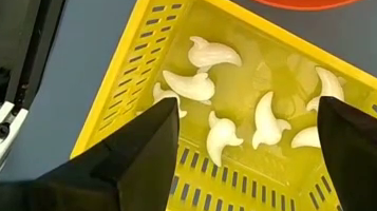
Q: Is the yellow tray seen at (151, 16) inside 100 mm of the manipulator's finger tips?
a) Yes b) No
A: a)
